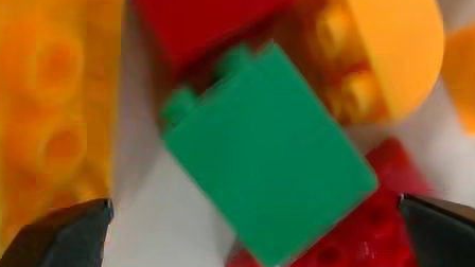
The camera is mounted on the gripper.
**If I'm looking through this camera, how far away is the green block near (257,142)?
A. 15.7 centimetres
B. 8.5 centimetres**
B. 8.5 centimetres

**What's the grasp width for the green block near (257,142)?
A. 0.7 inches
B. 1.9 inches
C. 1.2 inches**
C. 1.2 inches

